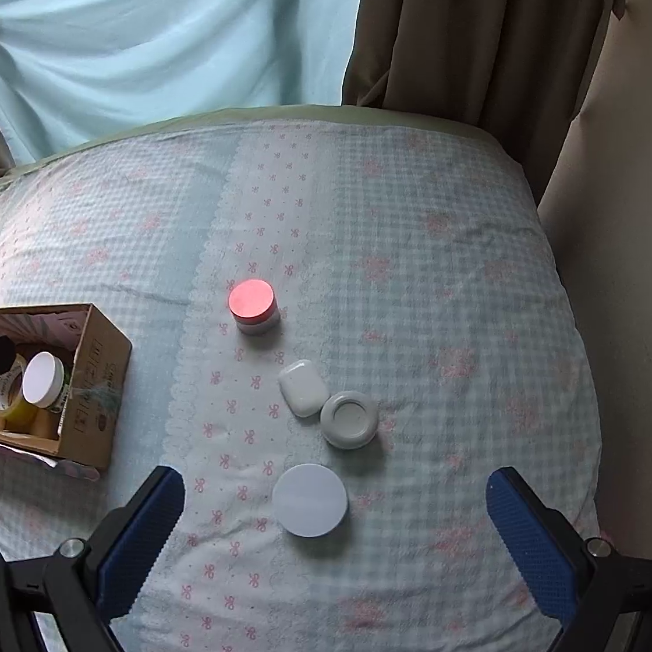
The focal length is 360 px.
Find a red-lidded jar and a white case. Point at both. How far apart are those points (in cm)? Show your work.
Red-lidded jar: pixel (253, 308), depth ≈ 38.0 cm
White case: pixel (304, 388), depth ≈ 36.7 cm
Difference across the image ≈ 10.4 cm
Depth difference = 38.0 - 36.7 = 1.3 cm
Total distance = √(difference across the image² + depth difference²) = √(10.4² + 1.3²) = 10.5 cm
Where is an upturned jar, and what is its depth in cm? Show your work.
Location: (349, 420)
Edges: (319, 418), (378, 422)
Apparent size = √((378 - 319)² + (422 - 418)²) = 59 px
True size ≈ 5.5 cm
Distance from the camera = focal length · true size / apparent size = 360 · 5.5 / 59 = 33.6 cm
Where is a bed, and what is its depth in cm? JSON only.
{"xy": [449, 233], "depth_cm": 45.5}
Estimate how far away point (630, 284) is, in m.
0.42
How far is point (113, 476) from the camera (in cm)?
34.6
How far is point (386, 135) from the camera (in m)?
0.53
